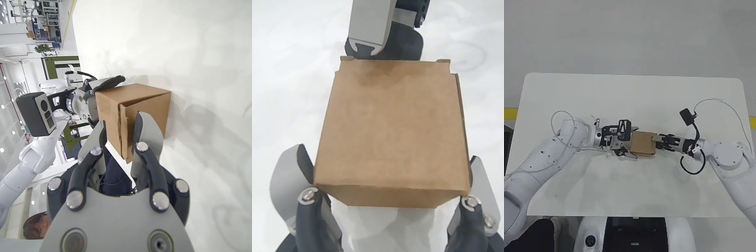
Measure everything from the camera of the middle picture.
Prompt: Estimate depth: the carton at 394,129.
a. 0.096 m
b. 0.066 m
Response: a.

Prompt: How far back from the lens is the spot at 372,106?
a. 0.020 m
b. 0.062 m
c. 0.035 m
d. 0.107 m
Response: d.

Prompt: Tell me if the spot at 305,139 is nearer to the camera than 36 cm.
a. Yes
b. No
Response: a.

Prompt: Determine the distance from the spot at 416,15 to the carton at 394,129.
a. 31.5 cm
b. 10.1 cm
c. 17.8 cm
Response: b.

